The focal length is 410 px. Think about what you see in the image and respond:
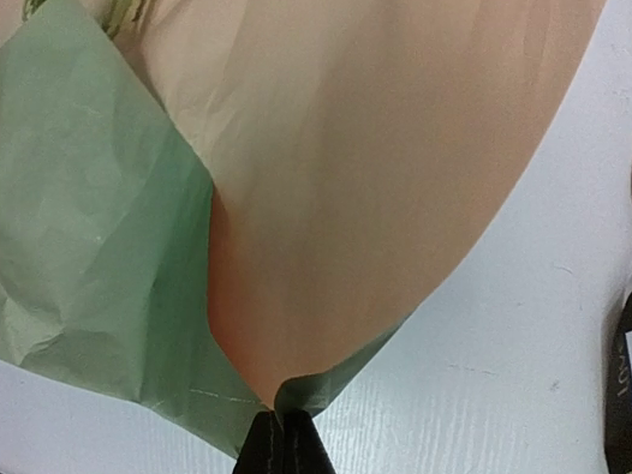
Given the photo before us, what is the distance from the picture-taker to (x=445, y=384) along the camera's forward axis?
0.650 ft

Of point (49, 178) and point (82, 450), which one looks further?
point (82, 450)

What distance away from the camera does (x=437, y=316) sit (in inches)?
7.90

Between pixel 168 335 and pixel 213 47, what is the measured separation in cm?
16.2

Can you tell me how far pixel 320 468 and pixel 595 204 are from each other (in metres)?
0.206

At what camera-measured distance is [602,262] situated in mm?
191

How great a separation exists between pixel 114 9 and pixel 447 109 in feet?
0.723

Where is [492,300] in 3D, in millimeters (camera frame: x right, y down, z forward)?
(90, 33, 198)

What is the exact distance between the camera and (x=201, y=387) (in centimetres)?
20.4

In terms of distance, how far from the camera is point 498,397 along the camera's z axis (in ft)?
0.638

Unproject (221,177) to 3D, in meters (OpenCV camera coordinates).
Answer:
(-0.049, -0.031, 0.210)

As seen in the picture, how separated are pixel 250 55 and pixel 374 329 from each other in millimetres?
160

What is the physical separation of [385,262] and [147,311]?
4.87 inches

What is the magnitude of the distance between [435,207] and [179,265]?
133 millimetres

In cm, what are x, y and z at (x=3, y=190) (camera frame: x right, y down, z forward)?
(-17.8, -2.5, 18.8)

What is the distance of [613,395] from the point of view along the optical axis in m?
0.184

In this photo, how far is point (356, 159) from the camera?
0.204 meters

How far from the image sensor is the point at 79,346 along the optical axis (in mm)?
198

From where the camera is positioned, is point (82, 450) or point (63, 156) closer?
point (63, 156)

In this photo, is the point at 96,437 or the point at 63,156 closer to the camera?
the point at 63,156

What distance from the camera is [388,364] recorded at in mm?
202
